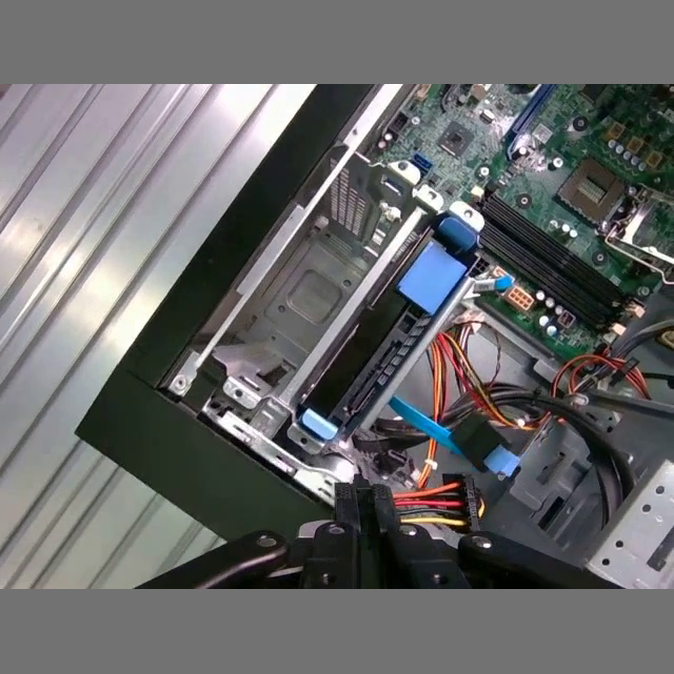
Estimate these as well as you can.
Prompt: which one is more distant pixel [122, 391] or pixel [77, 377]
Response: pixel [77, 377]

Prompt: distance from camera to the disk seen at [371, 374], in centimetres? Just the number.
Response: 19.3

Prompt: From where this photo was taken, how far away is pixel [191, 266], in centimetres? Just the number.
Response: 16.9

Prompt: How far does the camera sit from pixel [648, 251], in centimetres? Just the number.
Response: 31.0

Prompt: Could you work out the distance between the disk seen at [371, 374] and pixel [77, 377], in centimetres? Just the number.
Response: 28.2

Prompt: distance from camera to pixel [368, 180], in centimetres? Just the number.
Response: 20.4

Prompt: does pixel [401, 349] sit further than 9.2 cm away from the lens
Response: Yes

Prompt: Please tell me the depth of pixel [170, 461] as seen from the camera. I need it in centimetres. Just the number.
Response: 17.2

